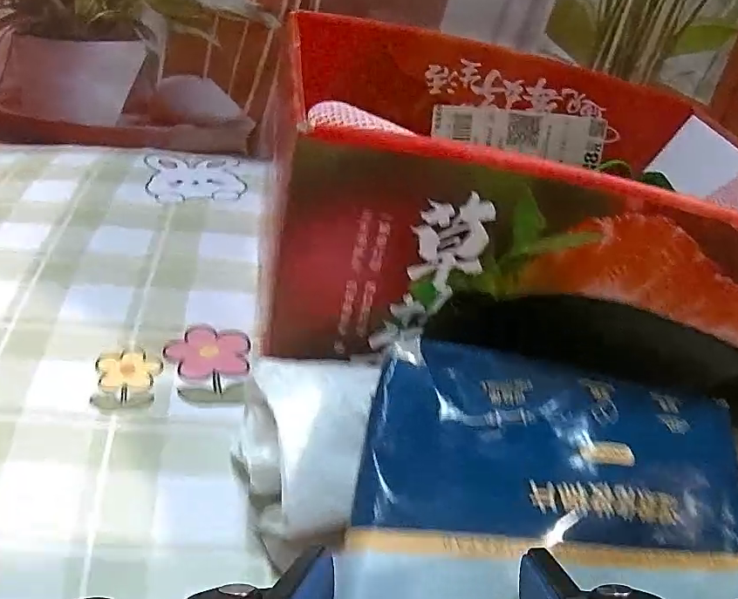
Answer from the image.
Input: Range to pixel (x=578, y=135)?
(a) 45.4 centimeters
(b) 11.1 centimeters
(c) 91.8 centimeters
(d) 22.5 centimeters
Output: (a)
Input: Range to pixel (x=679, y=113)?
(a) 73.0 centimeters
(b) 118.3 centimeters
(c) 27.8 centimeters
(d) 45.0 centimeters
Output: (d)
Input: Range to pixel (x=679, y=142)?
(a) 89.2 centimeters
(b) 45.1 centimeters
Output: (b)
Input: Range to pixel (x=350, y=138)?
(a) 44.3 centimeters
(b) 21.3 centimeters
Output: (b)
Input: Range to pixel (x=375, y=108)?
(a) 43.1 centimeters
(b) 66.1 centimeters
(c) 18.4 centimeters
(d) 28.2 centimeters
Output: (a)
